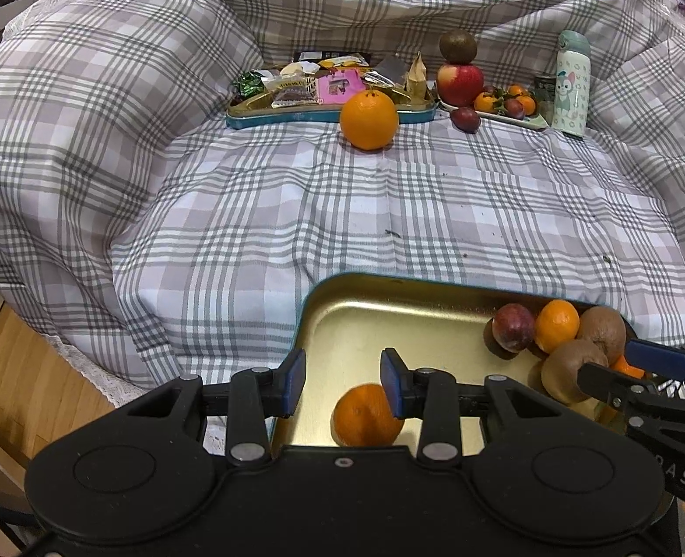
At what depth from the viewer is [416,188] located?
1.058 ft

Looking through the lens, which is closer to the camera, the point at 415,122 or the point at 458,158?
the point at 458,158

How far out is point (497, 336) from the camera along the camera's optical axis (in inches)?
8.78

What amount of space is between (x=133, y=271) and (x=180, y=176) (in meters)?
0.15

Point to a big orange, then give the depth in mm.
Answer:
(369, 120), 329 mm

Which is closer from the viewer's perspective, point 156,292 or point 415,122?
point 156,292

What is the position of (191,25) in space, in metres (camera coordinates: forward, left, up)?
(0.340, 0.228, 0.380)

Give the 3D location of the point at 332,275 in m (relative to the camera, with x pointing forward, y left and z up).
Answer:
(0.231, 0.007, 0.002)

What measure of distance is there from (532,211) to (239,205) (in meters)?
0.30

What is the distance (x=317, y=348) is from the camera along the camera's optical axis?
231mm

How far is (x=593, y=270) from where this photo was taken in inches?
9.91

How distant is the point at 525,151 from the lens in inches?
14.72

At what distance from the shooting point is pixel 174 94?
0.34m

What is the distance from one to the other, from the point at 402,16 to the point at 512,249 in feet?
1.36

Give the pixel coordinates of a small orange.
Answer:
(365, 417)

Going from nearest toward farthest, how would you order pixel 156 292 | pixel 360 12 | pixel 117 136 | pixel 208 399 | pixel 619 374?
pixel 208 399 < pixel 619 374 < pixel 156 292 < pixel 117 136 < pixel 360 12

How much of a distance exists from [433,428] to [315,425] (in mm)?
146

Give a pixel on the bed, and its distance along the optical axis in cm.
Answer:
[387, 204], 30.6 cm

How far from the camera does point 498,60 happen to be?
1.452 feet

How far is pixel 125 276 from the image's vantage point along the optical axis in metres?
0.27
